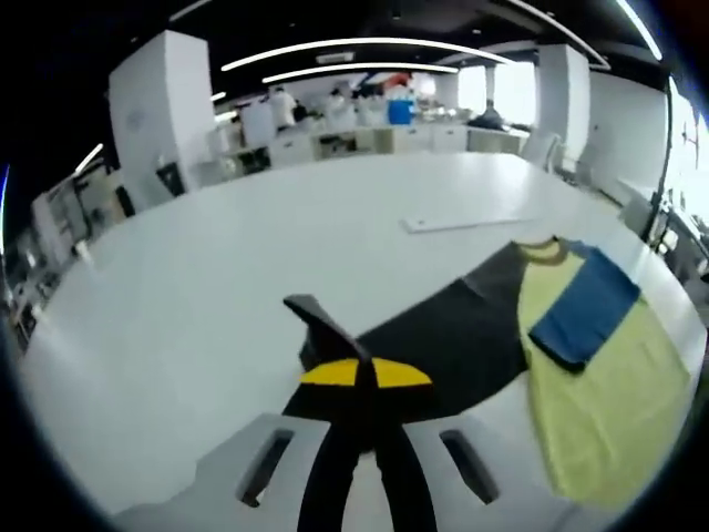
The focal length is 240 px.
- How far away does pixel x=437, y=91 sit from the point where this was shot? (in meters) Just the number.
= 4.78
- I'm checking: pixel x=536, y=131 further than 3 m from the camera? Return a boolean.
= false
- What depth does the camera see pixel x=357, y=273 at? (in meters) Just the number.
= 0.31
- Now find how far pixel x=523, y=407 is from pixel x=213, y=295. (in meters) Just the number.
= 0.40
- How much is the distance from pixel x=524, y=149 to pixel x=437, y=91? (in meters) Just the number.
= 4.38
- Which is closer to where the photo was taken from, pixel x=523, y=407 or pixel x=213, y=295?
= pixel x=523, y=407
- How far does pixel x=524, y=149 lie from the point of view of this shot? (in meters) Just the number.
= 1.85
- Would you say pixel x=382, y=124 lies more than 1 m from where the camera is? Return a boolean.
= true
